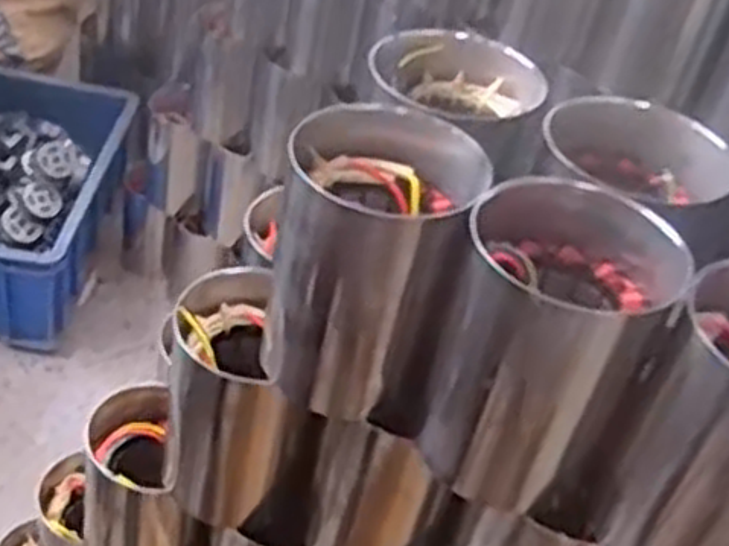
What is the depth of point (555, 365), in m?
0.464
